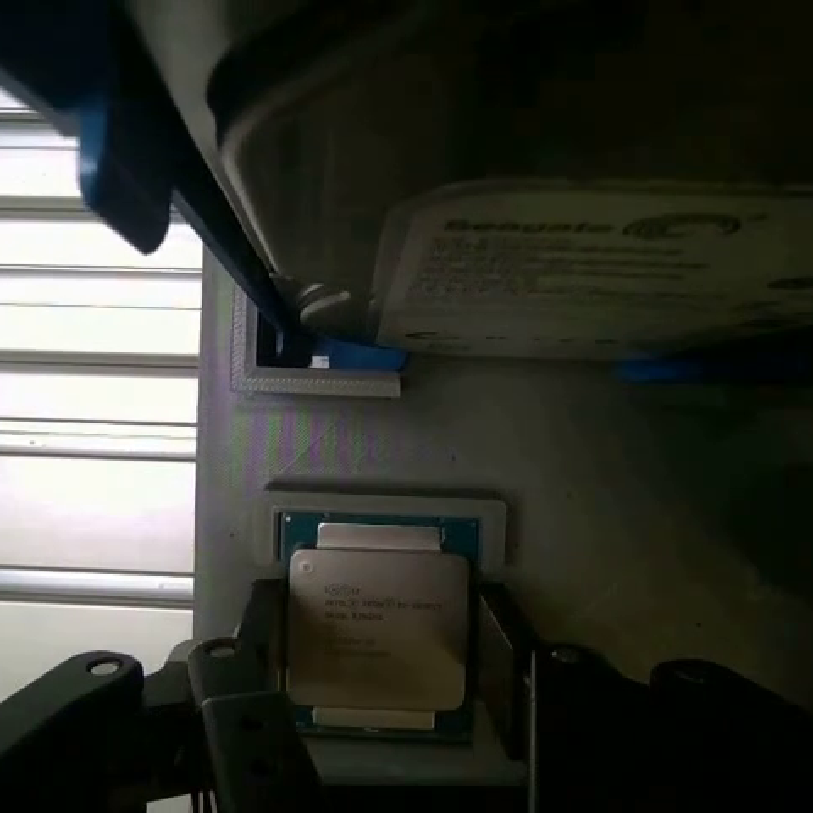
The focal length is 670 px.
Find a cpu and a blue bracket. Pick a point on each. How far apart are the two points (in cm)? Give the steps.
Cpu: at (378, 625), depth ≈ 14.7 cm
Blue bracket: at (122, 153), depth ≈ 3.8 cm
Gap across the image ≈ 6.6 cm
Depth gap = 14.7 − 3.8 = 10.9 cm
Total distance = √(gap across the image² + depth gap²) = √(6.6² + 10.9²) = 12.7 cm
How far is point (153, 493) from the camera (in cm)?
17.5
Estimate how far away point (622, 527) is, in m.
0.163
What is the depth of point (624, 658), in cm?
16.5
